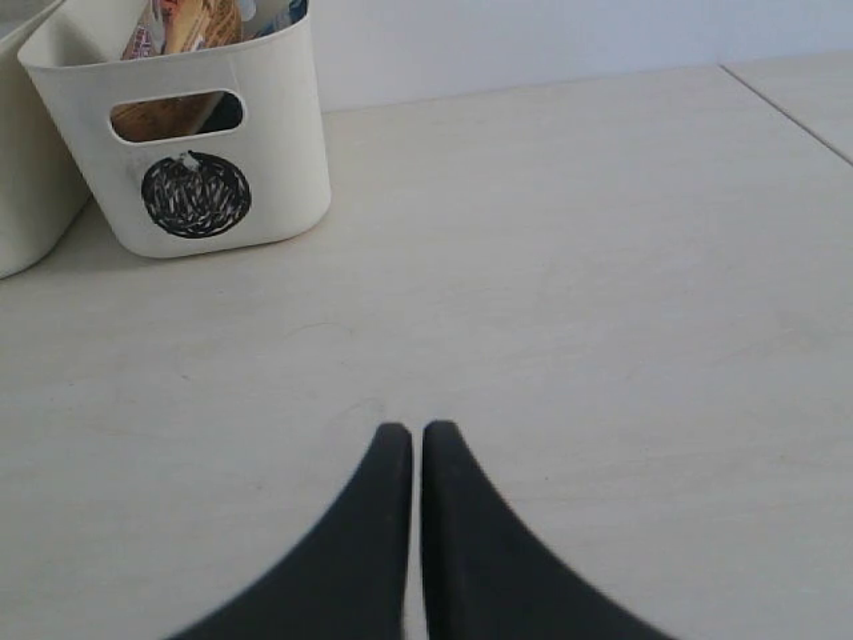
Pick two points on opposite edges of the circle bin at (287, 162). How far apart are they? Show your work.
Real size ≈ 15.8 cm
Opposite edges: (61, 136), (318, 106)
Apparent size = √((318 − 61)² + (136 − 106)²) = 259 px
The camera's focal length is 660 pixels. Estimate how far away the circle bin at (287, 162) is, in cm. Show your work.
Depth = focal length × real size ÷ apparent size = 660 × 15.8 ÷ 259 = 40.3 cm
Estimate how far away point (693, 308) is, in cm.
38.7
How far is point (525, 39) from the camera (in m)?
0.633
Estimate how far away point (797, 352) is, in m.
0.353
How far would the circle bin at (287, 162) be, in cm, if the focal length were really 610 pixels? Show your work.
Depth = focal length × real size ÷ apparent size = 610 × 15.8 ÷ 259 = 37.2 cm
